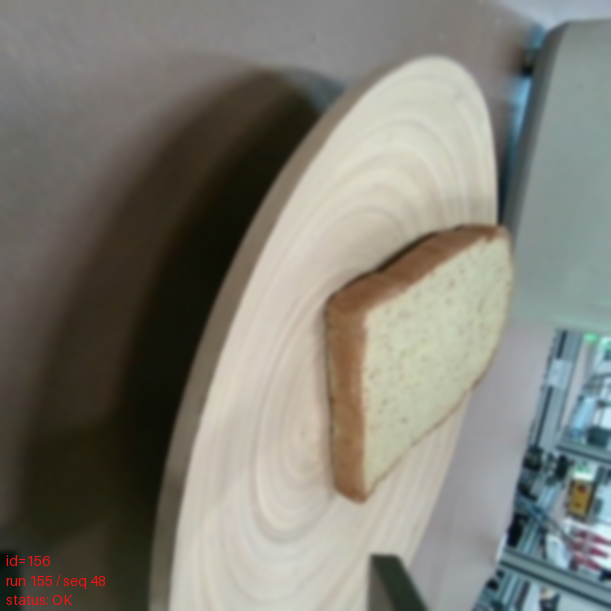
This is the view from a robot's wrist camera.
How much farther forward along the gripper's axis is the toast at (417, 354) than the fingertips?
About 12.4 cm.
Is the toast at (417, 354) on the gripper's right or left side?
Right.
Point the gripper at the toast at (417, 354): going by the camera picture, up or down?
Up.
